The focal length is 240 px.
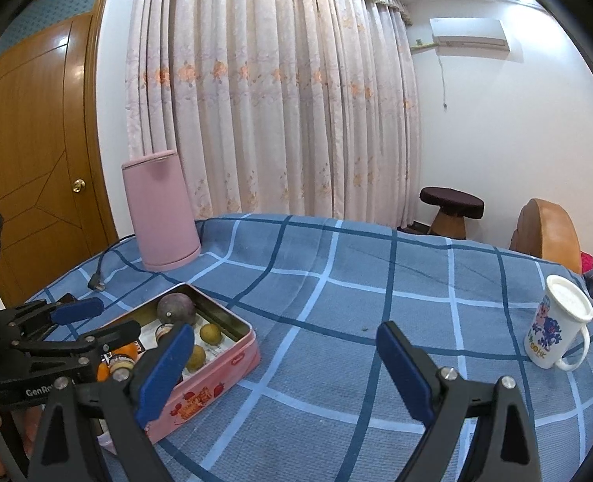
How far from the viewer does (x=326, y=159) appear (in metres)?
1.40

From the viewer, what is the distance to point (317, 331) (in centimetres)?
27.5

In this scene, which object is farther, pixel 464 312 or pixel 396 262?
pixel 396 262

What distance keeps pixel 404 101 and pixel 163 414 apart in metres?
2.52

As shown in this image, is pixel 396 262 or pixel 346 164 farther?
pixel 346 164

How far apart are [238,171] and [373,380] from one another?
3.805 ft

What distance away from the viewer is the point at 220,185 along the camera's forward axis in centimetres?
112.5

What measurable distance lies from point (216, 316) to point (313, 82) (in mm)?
1398

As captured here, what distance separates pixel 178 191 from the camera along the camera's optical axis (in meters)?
0.42

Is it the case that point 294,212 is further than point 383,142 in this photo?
No

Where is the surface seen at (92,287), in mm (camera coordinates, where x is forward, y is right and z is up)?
(340, -398, -83)

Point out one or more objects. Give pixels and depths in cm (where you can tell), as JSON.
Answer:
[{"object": "pink metal tin", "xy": [212, 389], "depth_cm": 18.4}, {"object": "pink cylindrical kettle", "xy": [160, 210], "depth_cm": 39.5}, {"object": "white lidded mug", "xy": [557, 330]}, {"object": "purple passion fruit", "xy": [175, 306], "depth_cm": 25.8}]

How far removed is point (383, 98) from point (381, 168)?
631mm

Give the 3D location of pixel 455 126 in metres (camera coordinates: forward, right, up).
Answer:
(1.822, 1.601, 1.169)

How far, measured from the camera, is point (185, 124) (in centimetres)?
91.3

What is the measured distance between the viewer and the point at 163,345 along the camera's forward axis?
8.3cm

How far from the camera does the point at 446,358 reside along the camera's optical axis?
212 millimetres

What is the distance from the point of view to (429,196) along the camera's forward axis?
177.5 cm
